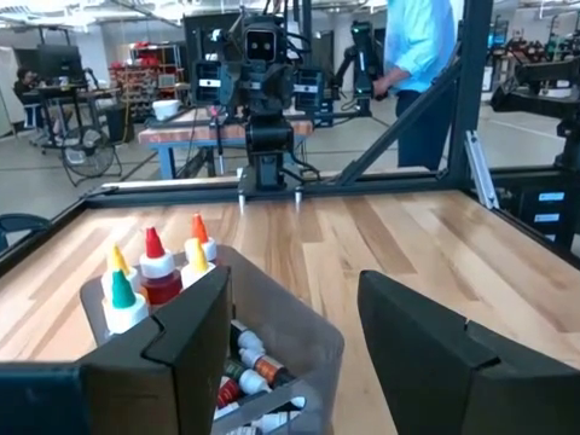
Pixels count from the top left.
1. how far ahead of the gripper tips is the grey translucent bin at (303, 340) along its axis
(Unit: cm)
14 cm
2. Gripper-to-grey translucent bin alignment offset, please. (Unit: cm)
right 2 cm / down 13 cm
